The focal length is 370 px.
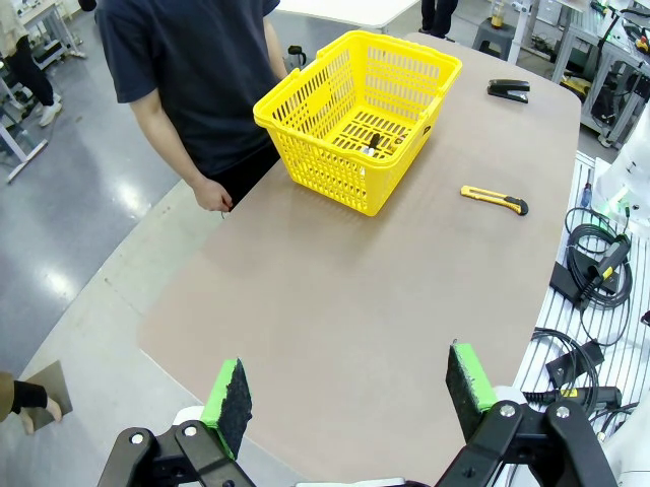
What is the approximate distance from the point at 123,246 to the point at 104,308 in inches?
14.19

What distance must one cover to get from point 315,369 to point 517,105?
83.0 centimetres

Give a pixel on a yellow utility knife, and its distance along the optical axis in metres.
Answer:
(495,199), 0.670 metres

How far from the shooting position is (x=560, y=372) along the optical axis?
0.612 meters

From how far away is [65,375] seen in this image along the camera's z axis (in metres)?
1.394

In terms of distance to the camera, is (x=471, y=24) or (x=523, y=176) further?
(x=471, y=24)

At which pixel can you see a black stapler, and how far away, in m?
(508, 90), 0.826 m

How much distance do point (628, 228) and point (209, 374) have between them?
3.566 ft

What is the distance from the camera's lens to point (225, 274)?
24.94 inches

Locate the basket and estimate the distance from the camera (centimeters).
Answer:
(330, 167), 58.1 centimeters

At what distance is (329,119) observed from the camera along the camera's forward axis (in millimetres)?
760

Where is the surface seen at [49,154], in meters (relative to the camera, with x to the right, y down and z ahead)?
(-2.177, -0.730, 2.281)

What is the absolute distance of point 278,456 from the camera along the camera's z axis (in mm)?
477

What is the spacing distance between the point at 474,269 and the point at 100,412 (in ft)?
5.269

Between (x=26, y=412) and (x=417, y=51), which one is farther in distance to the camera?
(x=26, y=412)

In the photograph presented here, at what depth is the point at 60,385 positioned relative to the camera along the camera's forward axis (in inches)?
53.98

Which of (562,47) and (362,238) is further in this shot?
(562,47)

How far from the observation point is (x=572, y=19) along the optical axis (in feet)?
4.944

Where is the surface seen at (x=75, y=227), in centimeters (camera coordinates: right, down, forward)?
(-149.8, -11.3, 187.3)

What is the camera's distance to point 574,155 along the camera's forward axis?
73.7 cm
